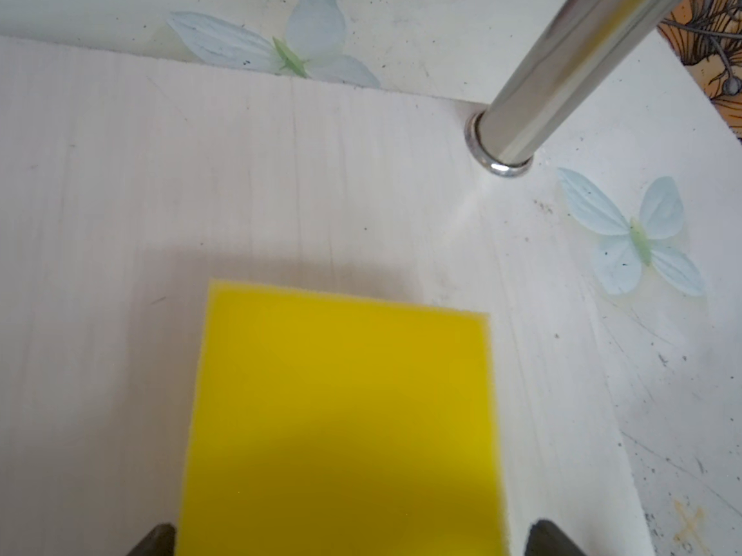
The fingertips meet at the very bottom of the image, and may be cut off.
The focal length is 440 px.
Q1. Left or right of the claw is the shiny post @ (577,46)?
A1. Right.

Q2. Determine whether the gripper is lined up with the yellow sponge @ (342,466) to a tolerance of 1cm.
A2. No.

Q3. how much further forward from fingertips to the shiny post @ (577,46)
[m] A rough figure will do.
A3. Around 0.09m.

